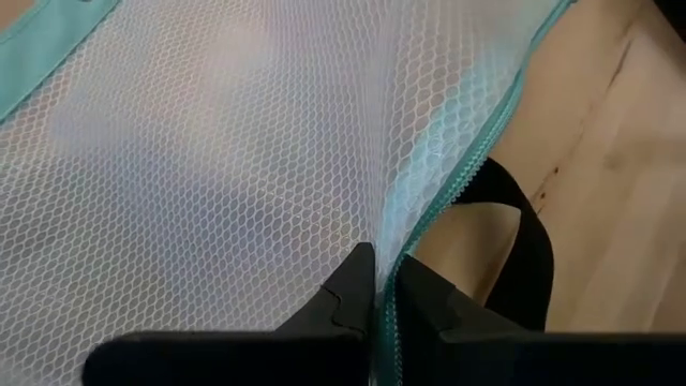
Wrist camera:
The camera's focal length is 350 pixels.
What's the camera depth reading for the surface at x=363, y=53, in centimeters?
19.7
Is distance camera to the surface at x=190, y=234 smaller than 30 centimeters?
yes
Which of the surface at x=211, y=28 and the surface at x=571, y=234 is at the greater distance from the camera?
surface at x=571, y=234
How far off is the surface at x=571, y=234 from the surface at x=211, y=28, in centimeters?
31.3
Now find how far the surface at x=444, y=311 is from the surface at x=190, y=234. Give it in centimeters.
15.1
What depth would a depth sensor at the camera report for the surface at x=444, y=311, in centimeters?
6.3
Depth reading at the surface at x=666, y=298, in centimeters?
32.5
